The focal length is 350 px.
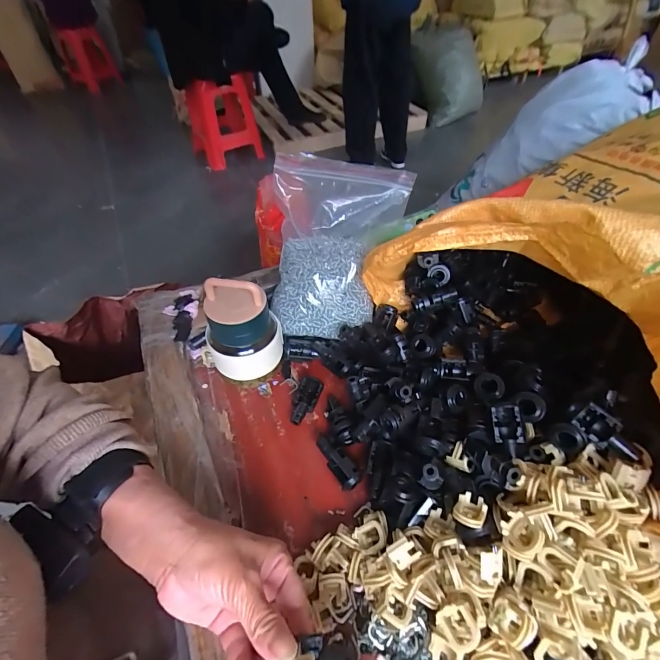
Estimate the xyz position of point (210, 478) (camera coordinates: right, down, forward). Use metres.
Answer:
(-0.111, 0.138, 0.324)

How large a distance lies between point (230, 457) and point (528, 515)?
26.3cm

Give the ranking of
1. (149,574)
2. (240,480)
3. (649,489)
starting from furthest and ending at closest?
(240,480) > (649,489) > (149,574)

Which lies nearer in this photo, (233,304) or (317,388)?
(233,304)

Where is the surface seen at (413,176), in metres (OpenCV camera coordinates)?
(0.097, -0.179, 0.408)

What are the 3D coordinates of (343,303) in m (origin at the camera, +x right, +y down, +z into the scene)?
(0.016, -0.031, 0.400)

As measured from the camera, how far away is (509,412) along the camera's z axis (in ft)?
1.023

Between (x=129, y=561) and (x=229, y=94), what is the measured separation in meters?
2.754

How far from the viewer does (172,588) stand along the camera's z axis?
0.227 meters

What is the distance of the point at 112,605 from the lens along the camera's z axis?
0.921ft

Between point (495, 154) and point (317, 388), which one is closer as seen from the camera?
point (317, 388)

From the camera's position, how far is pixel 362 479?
33.4 cm

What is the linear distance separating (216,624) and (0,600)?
128 millimetres

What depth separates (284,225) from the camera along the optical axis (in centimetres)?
42.9

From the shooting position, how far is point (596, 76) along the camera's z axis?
0.749m

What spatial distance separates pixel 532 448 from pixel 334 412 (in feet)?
0.589

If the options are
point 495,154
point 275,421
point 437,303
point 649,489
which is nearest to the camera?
point 649,489

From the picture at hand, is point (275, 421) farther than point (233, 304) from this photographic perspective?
Yes

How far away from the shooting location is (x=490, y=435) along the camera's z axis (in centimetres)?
31.0

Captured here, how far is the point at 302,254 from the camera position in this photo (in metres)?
0.415

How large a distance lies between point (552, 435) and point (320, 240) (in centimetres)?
31.0

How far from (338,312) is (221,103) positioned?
2661 millimetres

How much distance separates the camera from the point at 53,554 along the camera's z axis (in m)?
0.225
